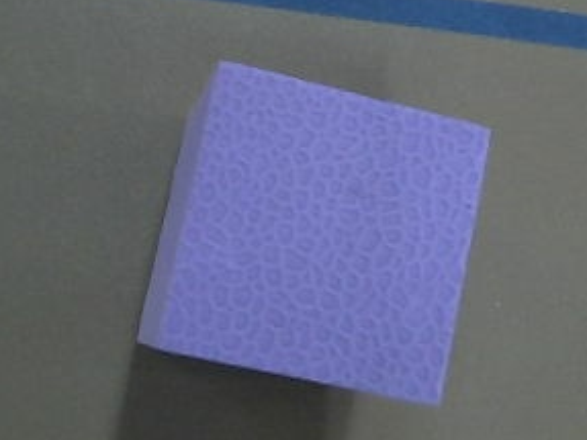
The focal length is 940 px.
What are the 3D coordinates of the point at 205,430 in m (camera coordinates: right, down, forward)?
(-0.023, 0.056, 0.247)

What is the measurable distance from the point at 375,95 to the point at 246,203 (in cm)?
8.4

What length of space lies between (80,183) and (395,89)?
91mm

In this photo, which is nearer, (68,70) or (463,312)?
(68,70)

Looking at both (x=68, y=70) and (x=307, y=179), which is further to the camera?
(x=68, y=70)

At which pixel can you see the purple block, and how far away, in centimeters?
(322, 256), 19.6 centimeters

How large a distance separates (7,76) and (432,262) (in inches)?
4.75

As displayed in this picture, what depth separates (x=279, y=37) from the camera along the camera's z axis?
26.0 centimetres

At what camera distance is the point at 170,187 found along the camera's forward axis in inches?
9.83

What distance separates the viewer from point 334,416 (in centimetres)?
25.5

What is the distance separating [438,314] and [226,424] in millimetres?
76

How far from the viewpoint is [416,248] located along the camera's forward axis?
20.1 centimetres

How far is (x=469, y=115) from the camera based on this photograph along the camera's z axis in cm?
27.1

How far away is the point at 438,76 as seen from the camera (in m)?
0.270

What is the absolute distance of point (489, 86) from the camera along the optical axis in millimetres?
273

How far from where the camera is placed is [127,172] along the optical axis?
9.74 inches

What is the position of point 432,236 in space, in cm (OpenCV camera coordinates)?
(2.9, 0.3, 20.2)

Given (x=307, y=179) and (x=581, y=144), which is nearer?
(x=307, y=179)
